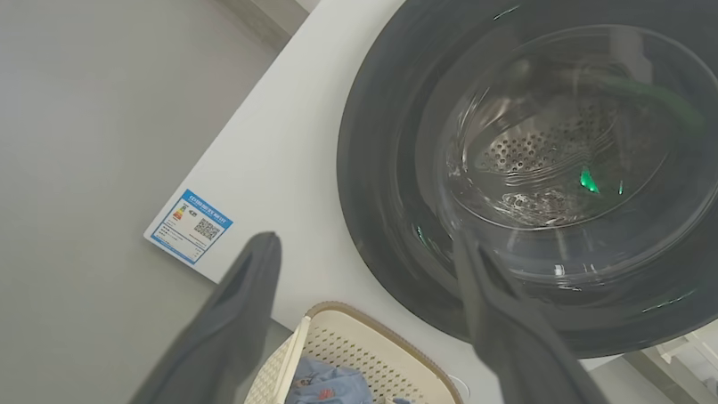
distance from camera to the spot at pixel [157, 327] (millimetres) ... 524
distance from camera to the spot at pixel [481, 401] (millimetres) ... 676
distance from camera to the spot at pixel [625, 71] (millimetres) ... 386
distance from camera to the spot at pixel [500, 157] (millimetres) ... 481
distance from camera to the spot at pixel [375, 386] (millimetres) ... 633
distance from camera to the spot at pixel [380, 200] (millimetres) ... 446
